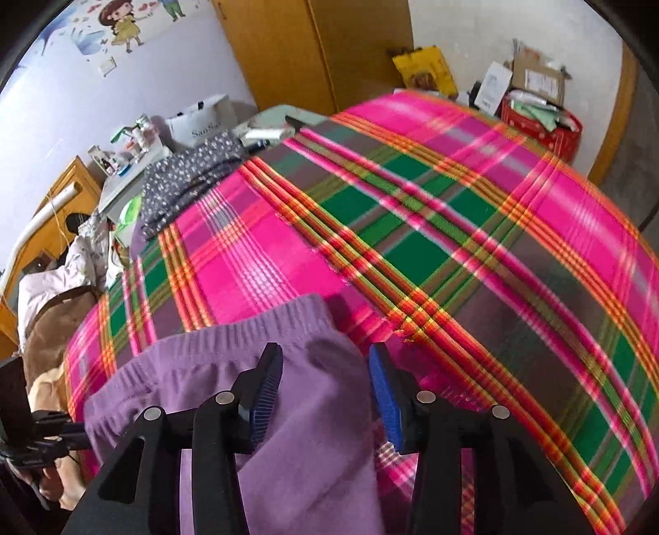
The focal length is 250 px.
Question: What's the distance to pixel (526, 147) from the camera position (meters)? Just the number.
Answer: 0.214

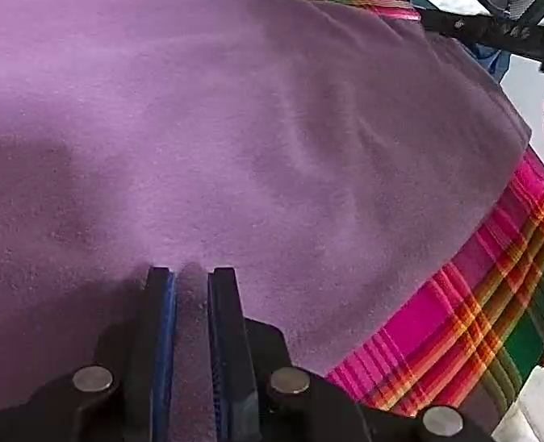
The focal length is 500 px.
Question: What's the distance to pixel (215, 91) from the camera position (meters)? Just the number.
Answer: 0.185

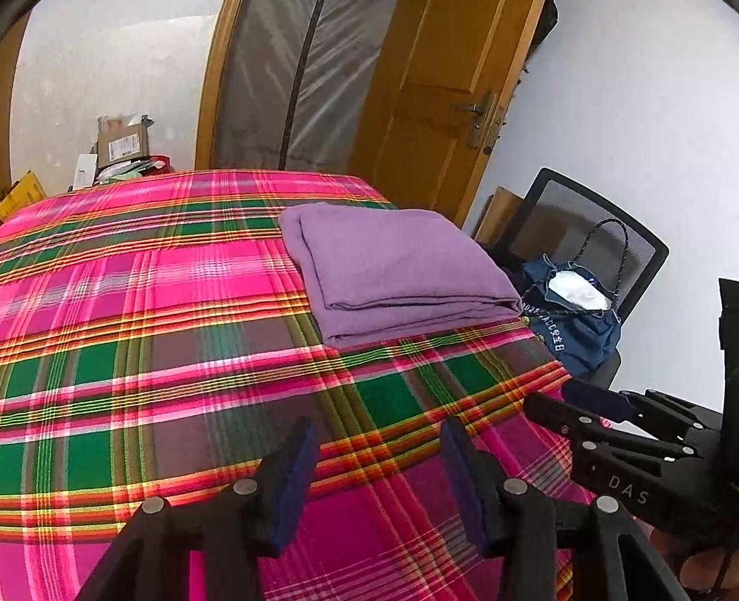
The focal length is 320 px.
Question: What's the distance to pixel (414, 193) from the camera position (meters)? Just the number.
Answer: 1.136

